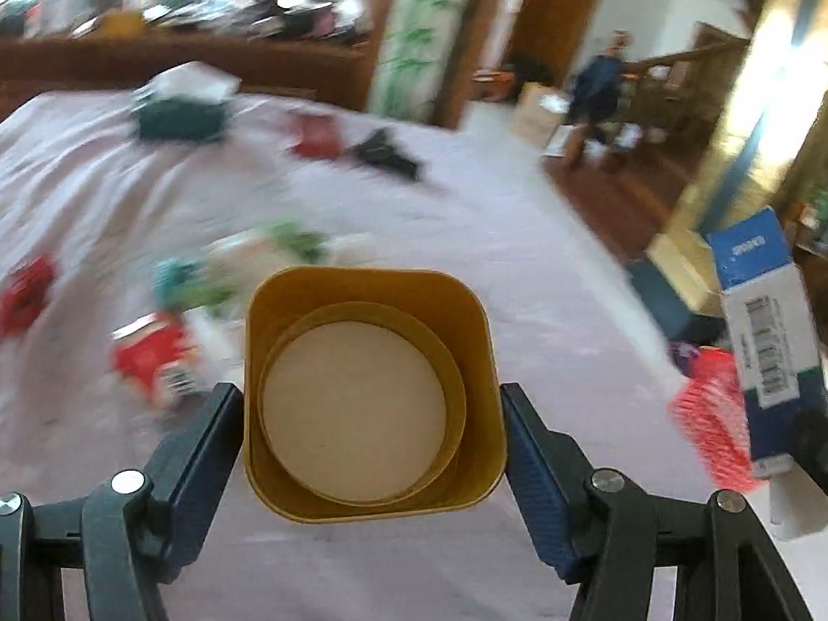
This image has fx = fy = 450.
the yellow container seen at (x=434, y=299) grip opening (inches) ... 2.6
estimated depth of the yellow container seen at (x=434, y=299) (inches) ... 5.1
